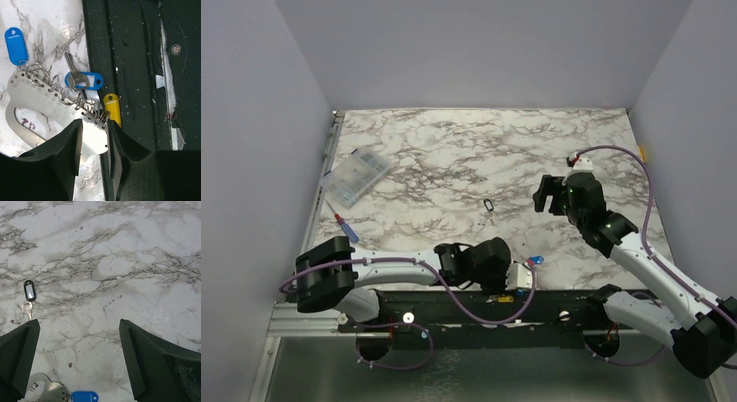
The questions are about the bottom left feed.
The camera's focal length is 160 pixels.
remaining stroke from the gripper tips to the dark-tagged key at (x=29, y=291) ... 6.3 inches.
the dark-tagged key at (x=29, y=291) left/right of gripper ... Left.
